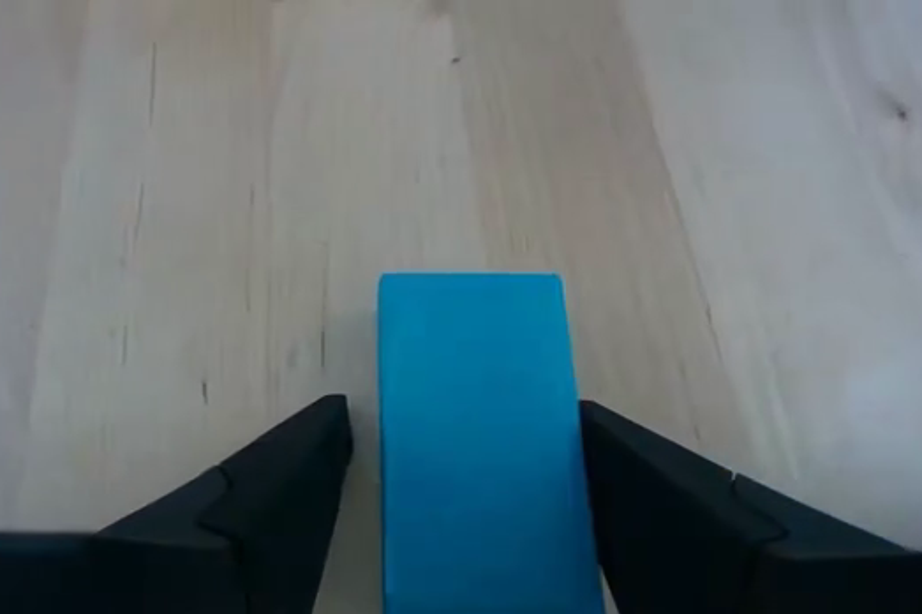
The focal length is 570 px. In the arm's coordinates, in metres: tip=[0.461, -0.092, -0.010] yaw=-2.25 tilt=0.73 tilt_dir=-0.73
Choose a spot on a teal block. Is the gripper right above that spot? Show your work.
Teal block: at (473, 353)
Spot straight below the gripper: (454, 422)
Error right in the picture ~ 0.001 m
Error up in the picture ~ 0.006 m
Picture right, in the arm's axes = (cos(yaw), sin(yaw)) = (cos(-2.25), sin(-2.25)) = (-0.628, -0.778)
Picture up, in the arm's axes = (-sin(yaw), cos(yaw)) = (0.778, -0.628)
Move = error right * picture right + error up * picture up = 0.001 * (-0.628, -0.778) + 0.006 * (0.778, -0.628) = (0.004, -0.005) m
Goal = tip + move = (0.461, -0.092) + (0.004, -0.005) = (0.465, -0.097) m
Length of the move = sqrt(0.004**2 + (-0.005)**2) = 0.006 m
Lined up (within 0.02 m)? 0.006 < 0.02, so yes
